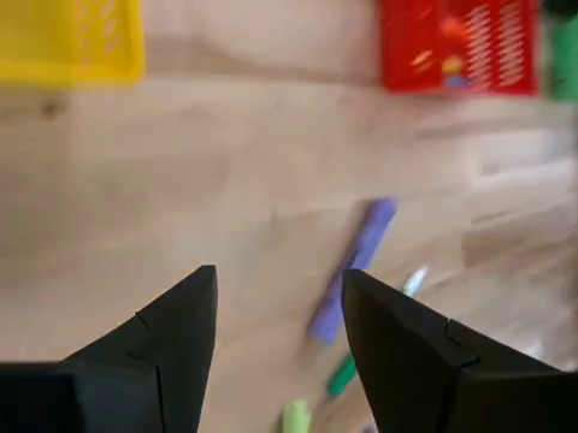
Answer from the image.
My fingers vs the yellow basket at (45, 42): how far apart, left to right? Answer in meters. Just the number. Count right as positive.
-0.103
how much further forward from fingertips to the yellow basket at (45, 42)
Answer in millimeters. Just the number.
94
